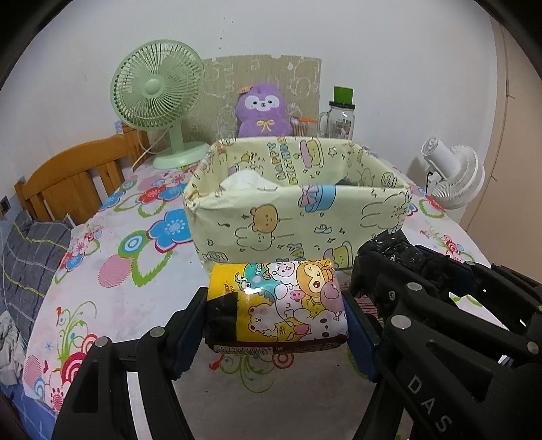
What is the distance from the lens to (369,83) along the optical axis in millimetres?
497

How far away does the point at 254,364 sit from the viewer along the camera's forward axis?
0.140m

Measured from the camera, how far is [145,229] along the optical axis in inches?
10.51

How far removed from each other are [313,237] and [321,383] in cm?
11.8

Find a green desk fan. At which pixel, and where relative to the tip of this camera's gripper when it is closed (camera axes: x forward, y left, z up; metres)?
[159, 98], offset (0.174, 0.228, 0.314)

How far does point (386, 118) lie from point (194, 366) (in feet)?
2.748

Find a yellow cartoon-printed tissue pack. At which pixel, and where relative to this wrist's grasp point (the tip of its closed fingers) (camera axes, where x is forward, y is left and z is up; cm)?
(280,301), offset (-2.8, -0.4, 0.2)

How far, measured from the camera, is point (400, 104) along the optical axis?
54.0 centimetres

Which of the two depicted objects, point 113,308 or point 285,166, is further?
point 285,166

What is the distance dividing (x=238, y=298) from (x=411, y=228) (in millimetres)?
283

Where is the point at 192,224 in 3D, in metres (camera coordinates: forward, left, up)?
(0.149, 0.061, 0.009)

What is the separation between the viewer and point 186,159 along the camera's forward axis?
45.5cm

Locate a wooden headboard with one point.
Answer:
(75, 179)

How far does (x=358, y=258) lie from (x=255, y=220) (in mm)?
75

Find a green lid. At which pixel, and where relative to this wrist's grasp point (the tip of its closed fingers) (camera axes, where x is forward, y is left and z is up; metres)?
(343, 96), offset (0.293, -0.181, 0.394)

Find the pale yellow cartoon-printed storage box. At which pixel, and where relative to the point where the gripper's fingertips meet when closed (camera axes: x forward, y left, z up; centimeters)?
(297, 220), offset (2.4, -1.9, 4.7)

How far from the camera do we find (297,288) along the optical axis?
105 mm

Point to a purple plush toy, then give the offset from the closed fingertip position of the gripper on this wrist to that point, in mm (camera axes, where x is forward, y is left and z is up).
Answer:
[263,110], offset (326, 25, 354)

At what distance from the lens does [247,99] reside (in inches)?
18.17

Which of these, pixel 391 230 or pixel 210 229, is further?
pixel 391 230

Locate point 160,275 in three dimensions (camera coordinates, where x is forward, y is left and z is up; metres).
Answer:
(0.205, 0.126, -0.043)

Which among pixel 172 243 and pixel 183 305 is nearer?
pixel 183 305

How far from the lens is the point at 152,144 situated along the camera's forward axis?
0.545 metres
